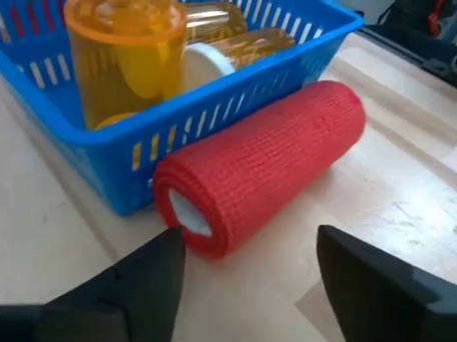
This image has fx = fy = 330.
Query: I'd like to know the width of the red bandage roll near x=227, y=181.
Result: ~3.6 cm.
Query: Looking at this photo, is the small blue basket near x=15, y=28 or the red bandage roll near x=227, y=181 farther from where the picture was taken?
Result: The small blue basket.
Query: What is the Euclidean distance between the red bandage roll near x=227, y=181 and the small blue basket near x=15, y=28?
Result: ~12.6 cm.
